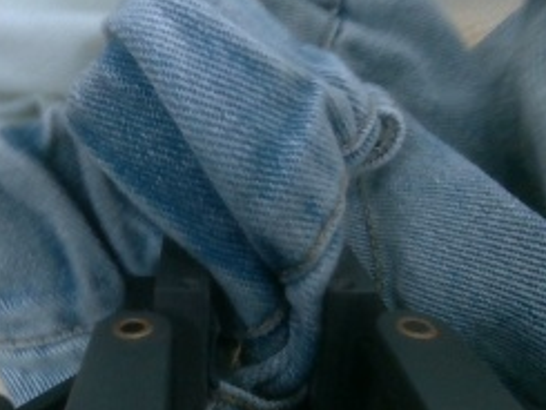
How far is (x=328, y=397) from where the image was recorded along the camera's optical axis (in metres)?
0.082

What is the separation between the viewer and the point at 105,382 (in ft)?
0.193

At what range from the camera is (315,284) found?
0.087 m

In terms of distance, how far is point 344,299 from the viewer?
0.271 feet

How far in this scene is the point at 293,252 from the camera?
0.086 meters

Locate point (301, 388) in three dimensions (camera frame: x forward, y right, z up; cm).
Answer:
(8.6, 0.5, -3.2)

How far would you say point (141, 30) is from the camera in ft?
0.254

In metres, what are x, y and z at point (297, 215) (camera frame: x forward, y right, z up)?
(0.085, 0.004, -0.002)

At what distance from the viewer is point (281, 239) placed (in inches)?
3.38

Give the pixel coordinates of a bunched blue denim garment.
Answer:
(252, 141)

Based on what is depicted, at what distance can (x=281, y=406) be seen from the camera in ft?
0.277
